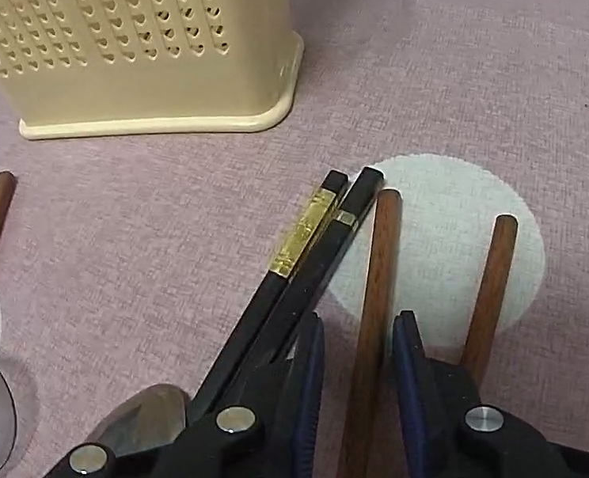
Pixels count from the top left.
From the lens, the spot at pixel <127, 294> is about 5.9 in away.
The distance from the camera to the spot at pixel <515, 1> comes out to 8.2 in.
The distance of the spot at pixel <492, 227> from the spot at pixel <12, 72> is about 7.6 in.
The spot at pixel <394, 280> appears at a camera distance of 5.4 in.
